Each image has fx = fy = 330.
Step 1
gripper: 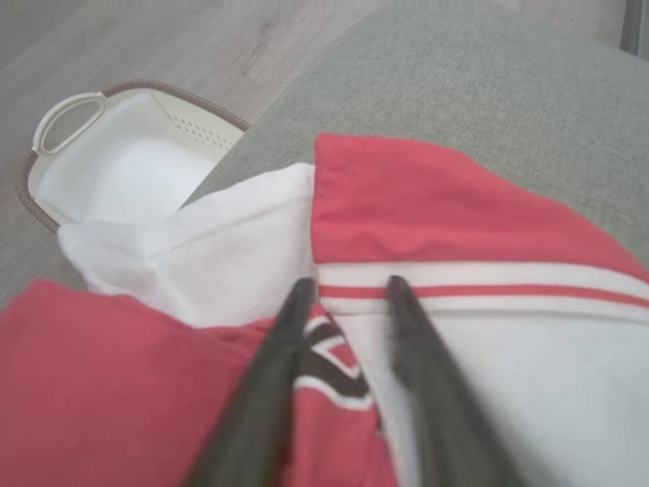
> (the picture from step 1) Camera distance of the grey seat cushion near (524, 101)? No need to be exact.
17 cm
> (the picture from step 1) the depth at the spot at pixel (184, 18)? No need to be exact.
84 cm
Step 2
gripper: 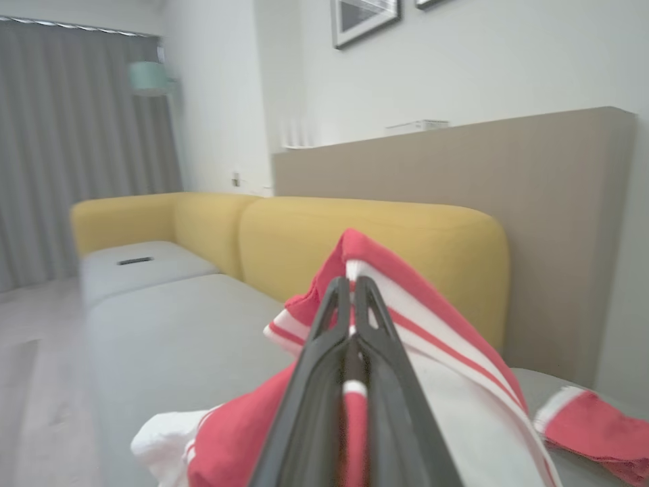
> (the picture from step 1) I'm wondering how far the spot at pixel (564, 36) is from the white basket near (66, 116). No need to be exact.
60 cm
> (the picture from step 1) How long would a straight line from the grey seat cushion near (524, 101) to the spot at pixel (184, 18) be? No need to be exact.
93 cm
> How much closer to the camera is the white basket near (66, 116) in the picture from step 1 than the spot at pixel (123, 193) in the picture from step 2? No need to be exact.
275 cm
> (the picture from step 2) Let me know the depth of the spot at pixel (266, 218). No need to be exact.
136 cm
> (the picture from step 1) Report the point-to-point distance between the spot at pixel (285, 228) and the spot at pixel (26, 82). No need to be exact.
95 cm
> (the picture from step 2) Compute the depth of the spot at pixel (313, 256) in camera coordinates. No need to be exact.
107 cm
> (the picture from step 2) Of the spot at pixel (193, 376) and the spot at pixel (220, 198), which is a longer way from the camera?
the spot at pixel (220, 198)
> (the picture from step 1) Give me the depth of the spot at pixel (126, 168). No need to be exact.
52 cm
